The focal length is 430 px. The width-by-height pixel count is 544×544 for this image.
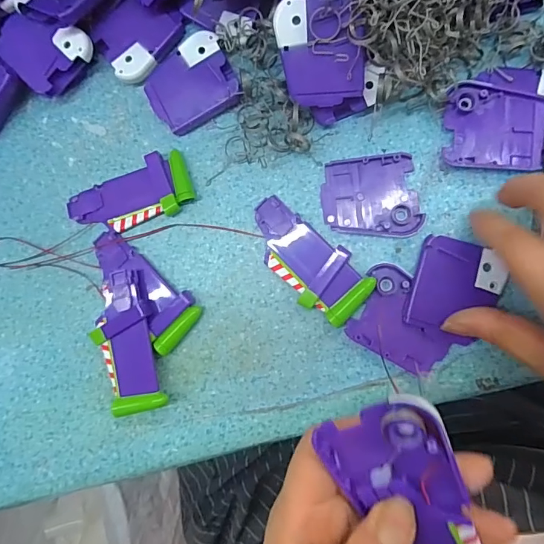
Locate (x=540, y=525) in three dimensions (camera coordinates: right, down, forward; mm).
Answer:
(154, 143, 265)

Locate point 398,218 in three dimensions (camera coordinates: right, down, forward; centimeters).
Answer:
(8.1, -3.6, 27.1)

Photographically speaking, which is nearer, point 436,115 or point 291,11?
point 291,11

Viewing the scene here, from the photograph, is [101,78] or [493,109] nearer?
[493,109]

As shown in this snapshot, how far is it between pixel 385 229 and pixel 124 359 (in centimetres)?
19.0

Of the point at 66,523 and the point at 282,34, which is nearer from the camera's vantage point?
the point at 282,34

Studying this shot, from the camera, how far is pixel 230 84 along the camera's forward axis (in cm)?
27.6

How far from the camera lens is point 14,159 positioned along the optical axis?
0.32 metres

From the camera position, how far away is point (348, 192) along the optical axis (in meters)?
0.28

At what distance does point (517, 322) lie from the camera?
228mm

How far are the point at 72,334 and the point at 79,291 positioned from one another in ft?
0.10

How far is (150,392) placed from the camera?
28.7 centimetres

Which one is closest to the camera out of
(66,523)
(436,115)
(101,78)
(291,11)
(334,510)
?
(334,510)

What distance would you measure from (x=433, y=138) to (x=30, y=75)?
0.28m

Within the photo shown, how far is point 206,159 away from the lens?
11.61 inches

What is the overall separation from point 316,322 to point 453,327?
0.08 metres

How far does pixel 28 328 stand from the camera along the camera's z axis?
0.32m

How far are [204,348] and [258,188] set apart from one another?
11.3 centimetres

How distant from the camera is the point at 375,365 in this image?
0.28m

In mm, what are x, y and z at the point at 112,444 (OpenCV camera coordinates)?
(-106, 111, 305)

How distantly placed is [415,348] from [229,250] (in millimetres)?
134

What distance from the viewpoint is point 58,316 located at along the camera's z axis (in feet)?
1.02

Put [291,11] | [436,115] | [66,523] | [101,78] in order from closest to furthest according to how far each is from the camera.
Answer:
[291,11]
[436,115]
[101,78]
[66,523]
